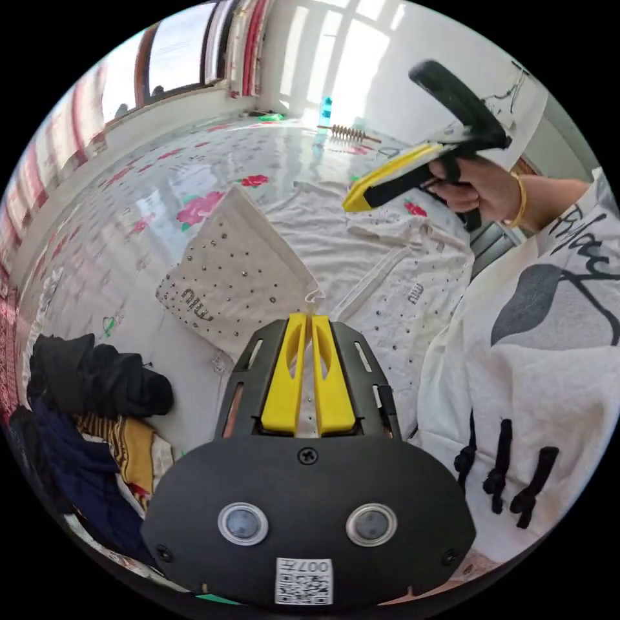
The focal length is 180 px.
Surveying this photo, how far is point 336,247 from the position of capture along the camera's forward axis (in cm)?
34.1

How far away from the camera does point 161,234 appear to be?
12.60 inches

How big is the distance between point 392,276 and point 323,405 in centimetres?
32.2

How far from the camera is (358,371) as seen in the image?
81 millimetres

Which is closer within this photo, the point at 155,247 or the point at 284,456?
the point at 284,456

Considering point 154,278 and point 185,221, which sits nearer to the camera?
point 154,278

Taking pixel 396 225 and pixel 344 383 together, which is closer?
pixel 344 383

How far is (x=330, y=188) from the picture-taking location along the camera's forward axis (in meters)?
0.439

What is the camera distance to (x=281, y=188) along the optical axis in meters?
0.426

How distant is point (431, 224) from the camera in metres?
0.453

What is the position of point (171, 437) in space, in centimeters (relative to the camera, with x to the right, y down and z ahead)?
(-20.1, 17.5, 17.6)

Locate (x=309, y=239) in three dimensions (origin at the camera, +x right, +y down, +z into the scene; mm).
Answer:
(-4, -150, 342)

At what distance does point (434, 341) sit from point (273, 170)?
2.142 ft

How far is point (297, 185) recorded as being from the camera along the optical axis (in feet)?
1.413

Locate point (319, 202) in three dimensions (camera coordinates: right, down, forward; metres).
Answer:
(0.020, -0.282, 0.403)

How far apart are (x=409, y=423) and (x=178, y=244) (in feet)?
1.765

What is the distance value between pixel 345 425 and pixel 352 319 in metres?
0.229

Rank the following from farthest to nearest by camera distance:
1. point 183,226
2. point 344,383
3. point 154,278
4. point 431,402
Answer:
point 183,226 → point 154,278 → point 431,402 → point 344,383

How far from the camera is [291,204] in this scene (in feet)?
1.275

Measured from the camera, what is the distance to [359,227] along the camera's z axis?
14.31 inches

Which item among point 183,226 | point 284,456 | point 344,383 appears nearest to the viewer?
point 284,456

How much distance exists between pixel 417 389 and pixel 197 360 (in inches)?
13.00

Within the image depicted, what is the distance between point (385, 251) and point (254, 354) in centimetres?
36.0
